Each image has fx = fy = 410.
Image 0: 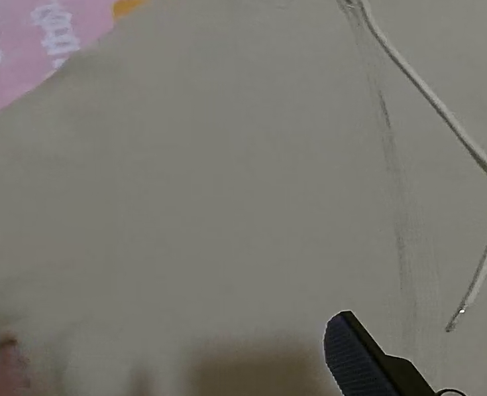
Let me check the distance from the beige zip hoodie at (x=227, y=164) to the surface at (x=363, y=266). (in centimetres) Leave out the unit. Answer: 14.0
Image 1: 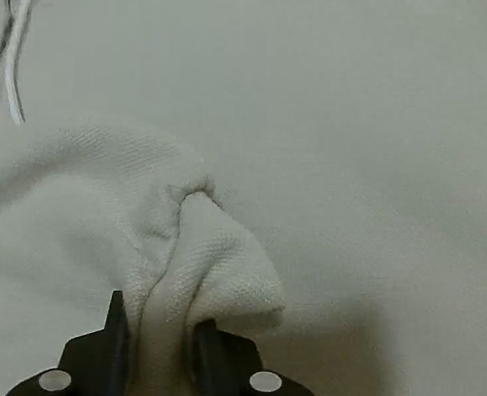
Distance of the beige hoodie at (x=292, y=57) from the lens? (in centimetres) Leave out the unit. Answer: 18.6
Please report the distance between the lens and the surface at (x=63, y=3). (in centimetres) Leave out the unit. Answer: 23.0
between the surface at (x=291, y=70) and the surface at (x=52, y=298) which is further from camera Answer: surface at (x=291, y=70)
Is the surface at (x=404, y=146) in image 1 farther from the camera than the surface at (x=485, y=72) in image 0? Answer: No
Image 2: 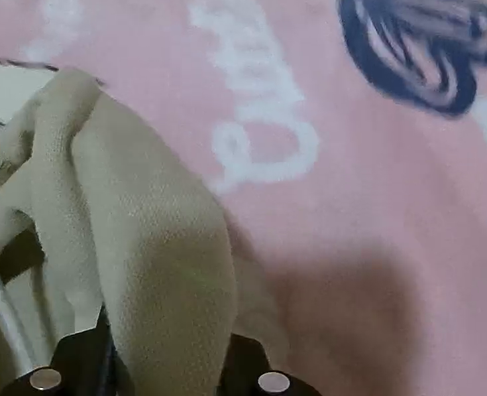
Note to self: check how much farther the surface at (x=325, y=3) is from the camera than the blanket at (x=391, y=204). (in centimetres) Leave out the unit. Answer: 5.6
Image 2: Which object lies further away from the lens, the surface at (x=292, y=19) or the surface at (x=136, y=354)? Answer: surface at (x=292, y=19)
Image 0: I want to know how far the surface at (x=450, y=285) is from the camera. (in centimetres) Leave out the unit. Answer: 27.5
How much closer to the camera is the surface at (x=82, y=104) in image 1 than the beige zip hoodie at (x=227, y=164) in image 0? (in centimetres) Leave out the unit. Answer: 14.8
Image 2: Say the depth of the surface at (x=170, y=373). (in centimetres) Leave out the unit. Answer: 9.4
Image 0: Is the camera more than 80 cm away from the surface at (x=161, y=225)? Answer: No
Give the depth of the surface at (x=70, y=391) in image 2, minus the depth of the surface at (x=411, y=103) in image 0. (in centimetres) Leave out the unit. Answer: -25.0
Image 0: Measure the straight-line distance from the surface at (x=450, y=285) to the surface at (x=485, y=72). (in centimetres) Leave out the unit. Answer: 18.9
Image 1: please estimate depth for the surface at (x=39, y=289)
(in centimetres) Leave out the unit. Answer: 15.2
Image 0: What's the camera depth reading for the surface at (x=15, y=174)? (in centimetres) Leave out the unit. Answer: 40.1
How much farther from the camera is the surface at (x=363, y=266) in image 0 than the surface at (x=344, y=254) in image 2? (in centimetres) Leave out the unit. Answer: 10.4
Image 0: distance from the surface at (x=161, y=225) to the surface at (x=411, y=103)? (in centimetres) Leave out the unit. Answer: 23.9
